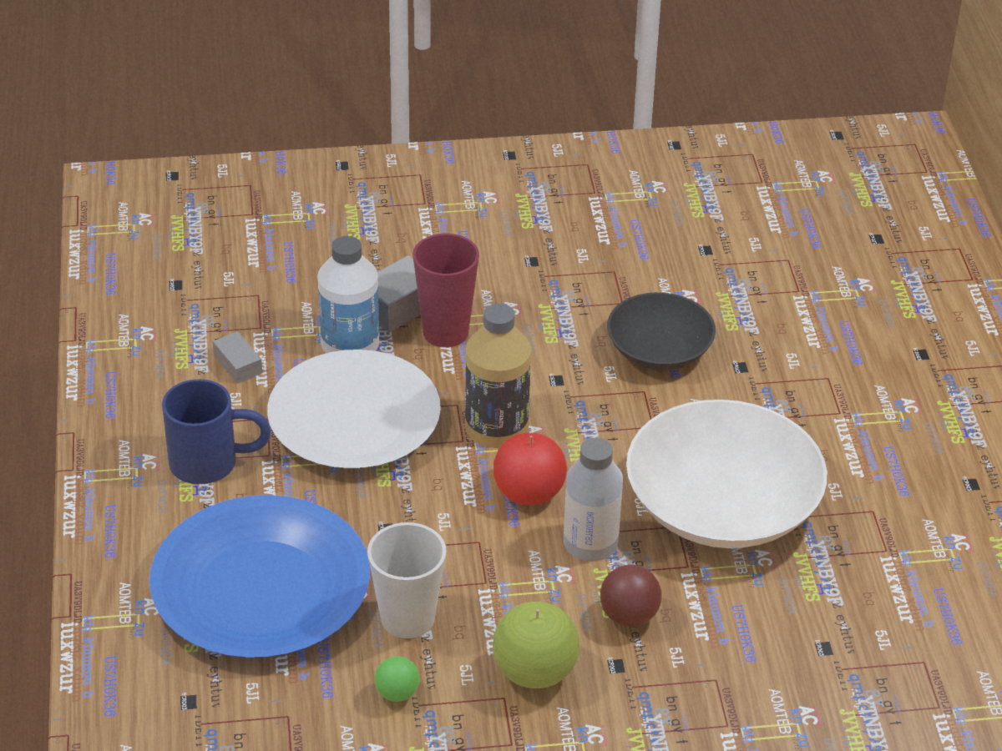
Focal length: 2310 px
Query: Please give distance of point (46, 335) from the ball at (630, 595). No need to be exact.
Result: 1.6 meters.
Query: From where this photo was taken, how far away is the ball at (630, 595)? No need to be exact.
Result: 2.1 meters.
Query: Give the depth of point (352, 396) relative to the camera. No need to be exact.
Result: 2.3 meters.
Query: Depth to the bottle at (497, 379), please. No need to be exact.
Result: 2.2 meters.
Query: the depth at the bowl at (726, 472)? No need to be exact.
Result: 2.3 meters.
